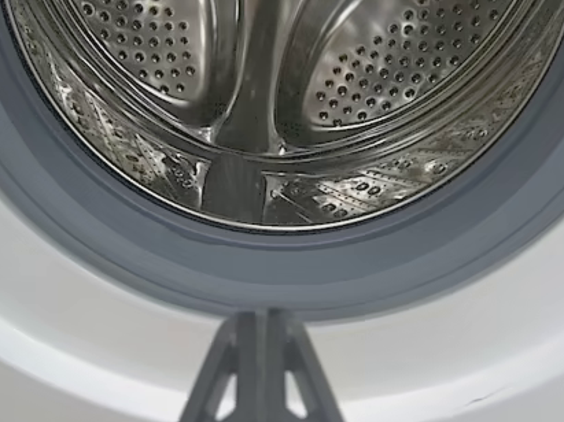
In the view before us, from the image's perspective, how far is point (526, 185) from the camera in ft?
1.129

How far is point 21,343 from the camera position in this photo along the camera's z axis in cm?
39.9

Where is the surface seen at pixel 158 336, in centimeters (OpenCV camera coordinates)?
(-7.5, 7.6, 40.2)

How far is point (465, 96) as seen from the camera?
70.9 cm

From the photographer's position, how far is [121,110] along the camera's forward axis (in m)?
0.719

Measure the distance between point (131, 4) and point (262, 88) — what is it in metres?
0.154

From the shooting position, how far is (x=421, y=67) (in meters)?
0.713

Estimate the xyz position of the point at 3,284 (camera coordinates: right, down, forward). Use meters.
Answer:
(-0.162, 0.042, 0.386)

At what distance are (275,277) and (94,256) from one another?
0.336 ft

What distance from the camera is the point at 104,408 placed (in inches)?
16.03

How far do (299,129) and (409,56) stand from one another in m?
0.135

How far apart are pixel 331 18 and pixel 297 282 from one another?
0.383 meters

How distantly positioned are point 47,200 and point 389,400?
0.236 m

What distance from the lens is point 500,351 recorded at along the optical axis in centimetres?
39.6

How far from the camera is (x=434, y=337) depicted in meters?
0.397

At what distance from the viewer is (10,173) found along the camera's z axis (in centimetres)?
34.7

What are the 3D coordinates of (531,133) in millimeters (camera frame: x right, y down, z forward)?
(129, -40, 357)
